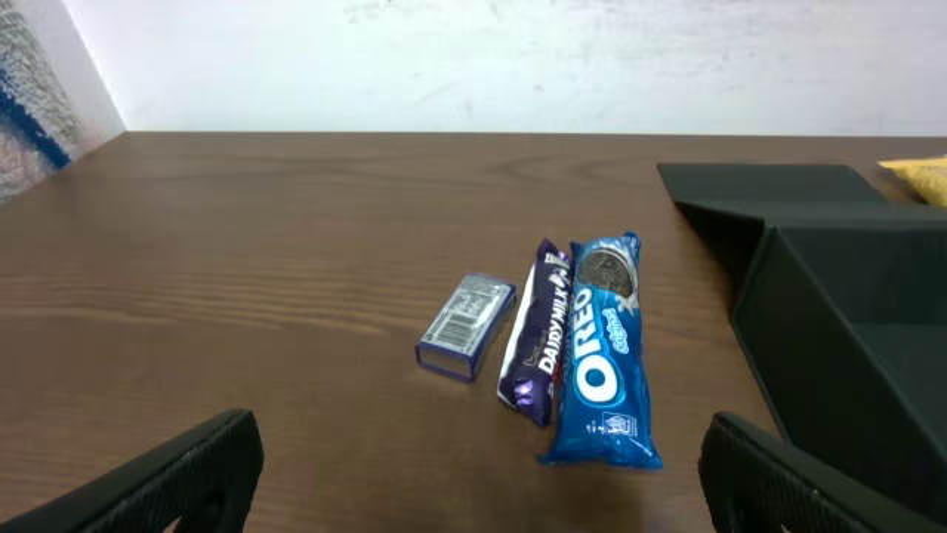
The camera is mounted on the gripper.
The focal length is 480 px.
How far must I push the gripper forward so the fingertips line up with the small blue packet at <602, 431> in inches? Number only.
4.1
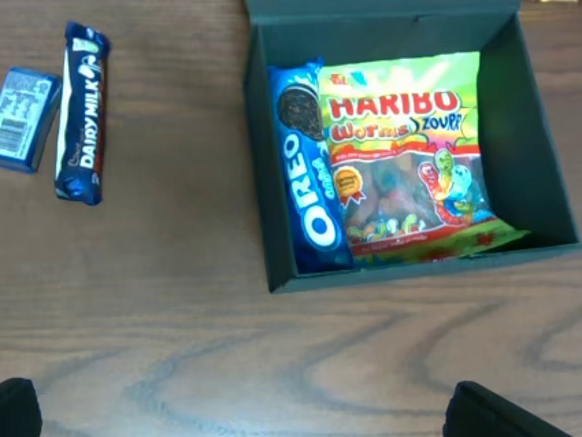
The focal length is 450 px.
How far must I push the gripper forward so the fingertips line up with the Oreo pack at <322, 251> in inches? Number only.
8.2
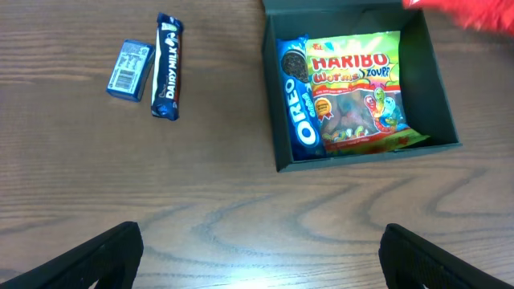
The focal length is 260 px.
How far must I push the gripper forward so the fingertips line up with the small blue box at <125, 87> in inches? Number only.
10.2
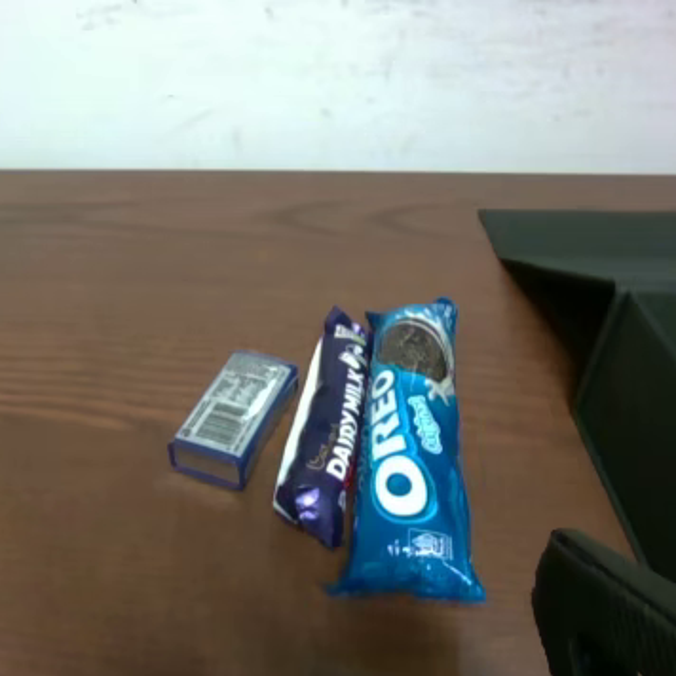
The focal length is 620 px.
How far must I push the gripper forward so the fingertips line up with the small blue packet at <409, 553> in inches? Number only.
4.1
